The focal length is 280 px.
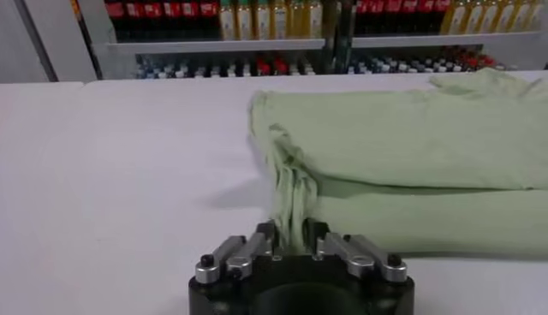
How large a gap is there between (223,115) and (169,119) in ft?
0.258

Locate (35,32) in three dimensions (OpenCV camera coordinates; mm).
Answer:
(-1368, -738, 1606)

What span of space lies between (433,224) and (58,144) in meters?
0.443

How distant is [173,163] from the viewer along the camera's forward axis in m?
0.325

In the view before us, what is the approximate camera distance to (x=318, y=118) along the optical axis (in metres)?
0.412

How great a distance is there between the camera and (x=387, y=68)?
4.231 feet

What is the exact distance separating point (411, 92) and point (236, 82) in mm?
313

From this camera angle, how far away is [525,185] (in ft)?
0.975

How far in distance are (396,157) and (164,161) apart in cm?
27.2

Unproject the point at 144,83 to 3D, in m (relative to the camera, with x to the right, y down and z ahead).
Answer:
(-0.244, -0.147, 0.528)

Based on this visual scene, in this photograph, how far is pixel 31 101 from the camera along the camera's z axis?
1.515 ft

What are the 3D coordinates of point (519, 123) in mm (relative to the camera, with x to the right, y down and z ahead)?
(358, -56, 408)

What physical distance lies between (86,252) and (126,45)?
1.150 metres

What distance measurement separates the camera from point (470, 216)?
270 mm

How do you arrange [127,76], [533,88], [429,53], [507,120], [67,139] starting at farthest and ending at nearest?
[429,53]
[127,76]
[533,88]
[507,120]
[67,139]

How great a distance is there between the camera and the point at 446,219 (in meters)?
0.265

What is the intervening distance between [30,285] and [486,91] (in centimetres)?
67.1

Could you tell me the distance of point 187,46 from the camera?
1146mm

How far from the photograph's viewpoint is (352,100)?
18.05 inches

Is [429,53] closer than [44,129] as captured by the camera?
No

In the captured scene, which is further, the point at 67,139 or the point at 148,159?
the point at 67,139

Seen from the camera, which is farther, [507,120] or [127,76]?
[127,76]

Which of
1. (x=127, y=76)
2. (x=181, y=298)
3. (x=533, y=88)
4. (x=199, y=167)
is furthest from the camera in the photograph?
(x=127, y=76)
